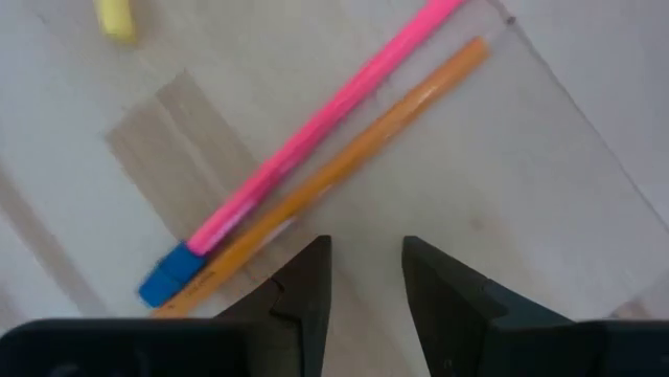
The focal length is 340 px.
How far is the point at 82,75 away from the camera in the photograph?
0.116m

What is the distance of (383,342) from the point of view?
11.7 cm

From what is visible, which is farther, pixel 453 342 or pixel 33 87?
pixel 33 87

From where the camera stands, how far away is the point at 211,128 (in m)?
0.116

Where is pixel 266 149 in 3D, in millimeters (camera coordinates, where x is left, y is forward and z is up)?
(24, 115, 14)

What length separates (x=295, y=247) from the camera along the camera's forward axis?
116 millimetres

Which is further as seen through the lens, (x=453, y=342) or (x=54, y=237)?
(x=54, y=237)

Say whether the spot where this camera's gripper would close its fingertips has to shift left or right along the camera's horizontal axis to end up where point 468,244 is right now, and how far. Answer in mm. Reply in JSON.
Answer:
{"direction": "right", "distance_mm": 34}

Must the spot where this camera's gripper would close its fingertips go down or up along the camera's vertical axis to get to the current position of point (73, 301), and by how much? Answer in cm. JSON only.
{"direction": "down", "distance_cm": 2.1}

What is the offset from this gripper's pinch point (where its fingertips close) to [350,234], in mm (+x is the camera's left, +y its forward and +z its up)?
(6, 6, 4)

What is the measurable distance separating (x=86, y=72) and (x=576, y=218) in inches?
6.88

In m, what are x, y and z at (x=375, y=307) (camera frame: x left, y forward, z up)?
(-0.014, 0.116, -0.040)

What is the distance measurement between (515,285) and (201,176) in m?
0.114

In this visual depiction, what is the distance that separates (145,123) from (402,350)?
11.8 cm

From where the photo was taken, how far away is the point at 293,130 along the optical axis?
11.5cm

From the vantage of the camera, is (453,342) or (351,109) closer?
(453,342)

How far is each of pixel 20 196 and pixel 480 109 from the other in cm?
16.2

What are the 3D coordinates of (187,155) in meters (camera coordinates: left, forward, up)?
(0.051, 0.116, 0.012)

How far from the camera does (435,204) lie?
114 millimetres

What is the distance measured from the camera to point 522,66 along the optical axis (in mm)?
112

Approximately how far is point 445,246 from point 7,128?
0.516 feet

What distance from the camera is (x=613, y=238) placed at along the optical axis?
0.371 ft

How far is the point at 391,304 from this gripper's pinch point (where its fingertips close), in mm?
23

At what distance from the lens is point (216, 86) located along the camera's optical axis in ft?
0.377

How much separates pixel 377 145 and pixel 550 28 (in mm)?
69
